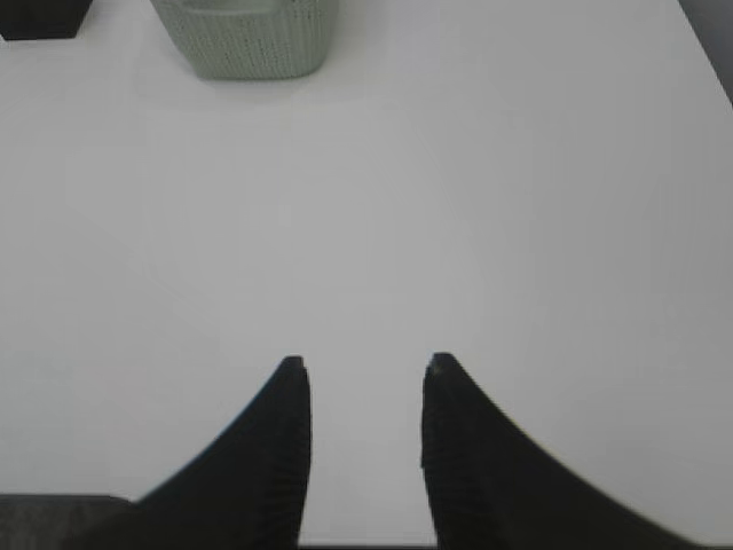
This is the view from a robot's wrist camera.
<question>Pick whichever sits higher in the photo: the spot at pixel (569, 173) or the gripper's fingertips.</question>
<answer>The spot at pixel (569, 173).</answer>
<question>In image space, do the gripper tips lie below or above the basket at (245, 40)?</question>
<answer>Below.</answer>
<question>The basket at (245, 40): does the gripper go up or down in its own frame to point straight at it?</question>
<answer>Up.</answer>
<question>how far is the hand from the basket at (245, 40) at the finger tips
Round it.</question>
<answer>About 40 cm.</answer>
